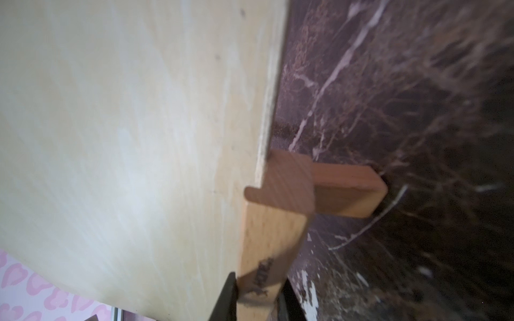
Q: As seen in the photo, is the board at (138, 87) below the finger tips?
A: nope
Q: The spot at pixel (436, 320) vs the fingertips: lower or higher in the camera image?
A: lower
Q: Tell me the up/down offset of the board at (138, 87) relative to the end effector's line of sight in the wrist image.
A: up: 82 millimetres
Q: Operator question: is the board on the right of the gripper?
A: nope
